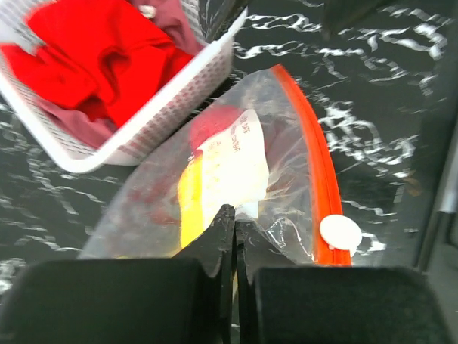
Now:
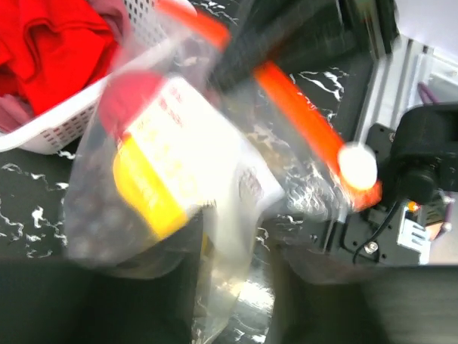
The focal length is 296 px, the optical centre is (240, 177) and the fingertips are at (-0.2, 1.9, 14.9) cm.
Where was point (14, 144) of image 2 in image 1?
[102, 160]
